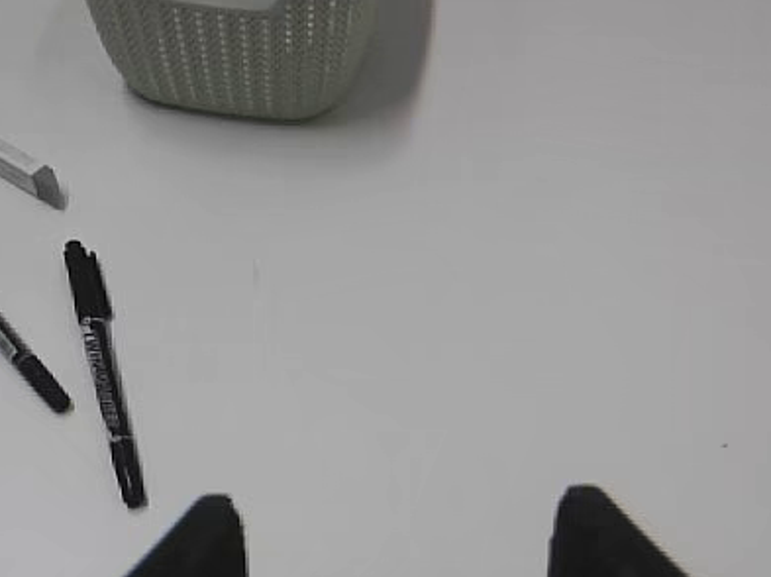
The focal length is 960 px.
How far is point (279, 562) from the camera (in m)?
0.359
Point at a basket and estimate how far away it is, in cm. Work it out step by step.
Position in the image: (230, 10)
Opposite edges: (95, 25), (373, 25)
Size in pixels = 373 − 95 = 278 px
Real size ≈ 13.5 cm
Distance = focal length × real size / size in pixels = 960 × 13.5 / 278 = 46.6 cm
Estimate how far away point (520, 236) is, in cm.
47.2
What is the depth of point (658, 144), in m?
0.521
